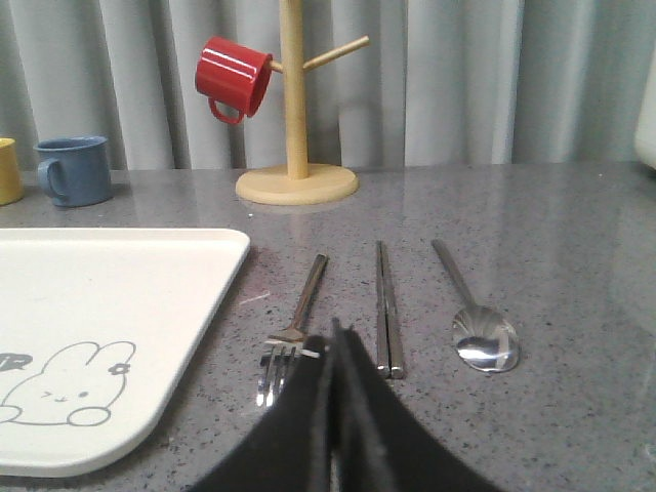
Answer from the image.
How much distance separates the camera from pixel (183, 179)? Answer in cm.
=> I'd say 68.0 cm.
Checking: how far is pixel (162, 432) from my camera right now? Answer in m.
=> Close to 0.238 m.
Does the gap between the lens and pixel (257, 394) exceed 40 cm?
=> nope
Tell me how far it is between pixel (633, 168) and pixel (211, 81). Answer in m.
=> Straight line: 0.549 m.
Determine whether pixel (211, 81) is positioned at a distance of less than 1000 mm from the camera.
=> yep
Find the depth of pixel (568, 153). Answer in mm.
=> That's 705 mm.
